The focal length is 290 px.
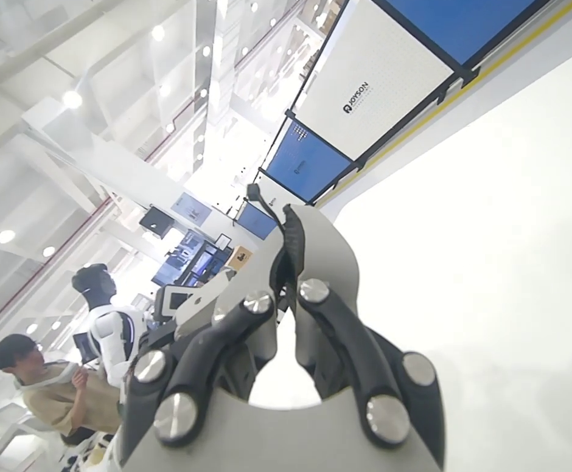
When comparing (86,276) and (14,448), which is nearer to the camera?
(86,276)

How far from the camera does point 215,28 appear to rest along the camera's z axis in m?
6.590

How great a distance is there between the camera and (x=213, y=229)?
200.73 inches

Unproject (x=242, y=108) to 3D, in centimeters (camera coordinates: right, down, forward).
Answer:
(-113.0, -351.2, 749.7)

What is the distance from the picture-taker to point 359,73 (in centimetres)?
225.8

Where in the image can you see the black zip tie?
(254, 191)

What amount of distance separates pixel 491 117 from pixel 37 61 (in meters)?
6.696

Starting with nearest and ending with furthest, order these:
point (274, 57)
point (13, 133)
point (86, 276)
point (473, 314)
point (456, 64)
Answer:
point (473, 314)
point (86, 276)
point (456, 64)
point (13, 133)
point (274, 57)

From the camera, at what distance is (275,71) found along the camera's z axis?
738.2 centimetres

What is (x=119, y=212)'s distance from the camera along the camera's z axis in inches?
272.71

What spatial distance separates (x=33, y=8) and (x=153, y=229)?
393.2cm

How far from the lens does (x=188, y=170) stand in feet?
24.425

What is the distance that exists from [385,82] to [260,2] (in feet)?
22.254

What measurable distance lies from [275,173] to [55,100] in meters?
4.025

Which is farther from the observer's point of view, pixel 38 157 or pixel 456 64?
pixel 38 157

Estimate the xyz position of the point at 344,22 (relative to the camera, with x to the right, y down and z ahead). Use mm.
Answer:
(453, -1618, 2025)

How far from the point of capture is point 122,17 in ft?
16.521

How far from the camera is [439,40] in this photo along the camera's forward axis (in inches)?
73.08
